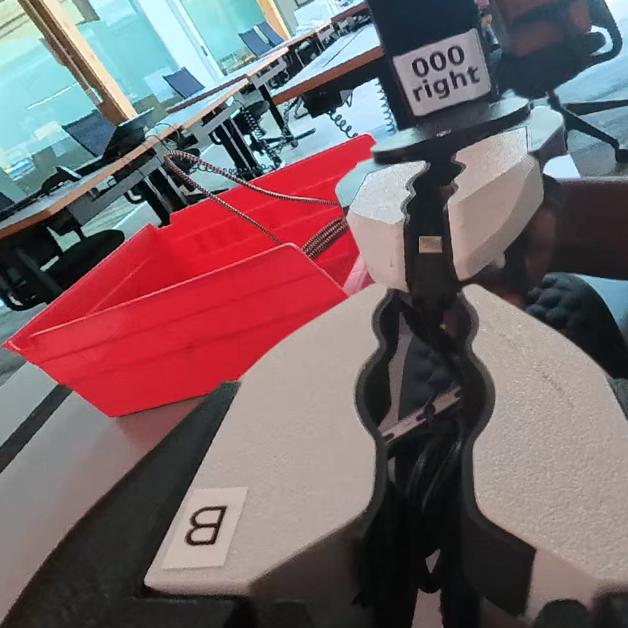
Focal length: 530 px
Relative to the camera, the short metal-tipped plug @ x=428, y=245 sits at a depth of 14.3 cm.
Comparing the spot at pixel x=555, y=484 with the red bin @ x=179, y=314, the nearer to the camera is the spot at pixel x=555, y=484.
Of the two, the spot at pixel x=18, y=44 and the spot at pixel x=98, y=357, the one nearest the camera is the spot at pixel x=98, y=357.
The spot at pixel x=615, y=223 is at a depth of 25.8 cm.
Measured from the camera, the spot at pixel x=59, y=122 is 554.0 cm away.
The vector from the red bin @ x=179, y=314 to the short metal-tipped plug @ x=428, y=245 has a length of 28.7 cm.
Of the spot at pixel x=72, y=45 and the spot at pixel x=292, y=593, the shallower in depth is the spot at pixel x=292, y=593.
